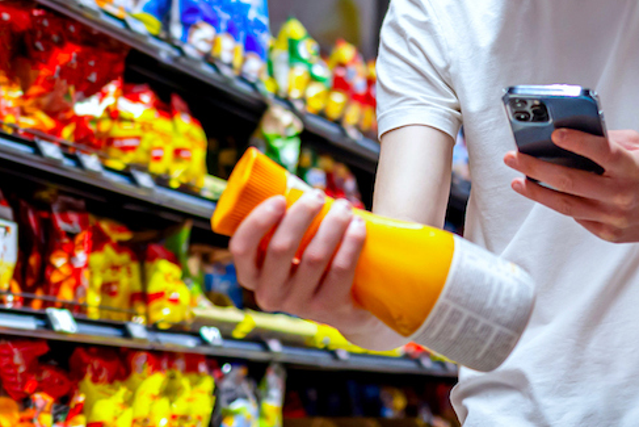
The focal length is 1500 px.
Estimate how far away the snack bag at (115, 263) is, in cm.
388.3
